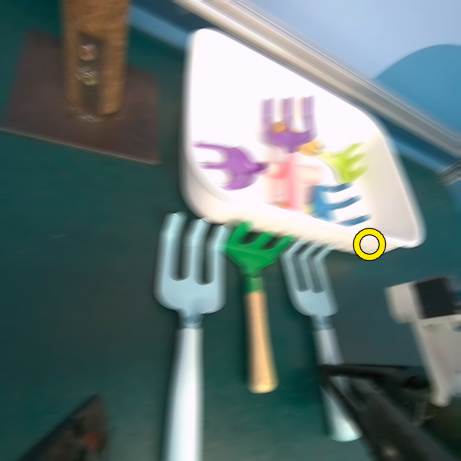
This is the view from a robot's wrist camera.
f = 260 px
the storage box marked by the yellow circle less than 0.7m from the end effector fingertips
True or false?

True

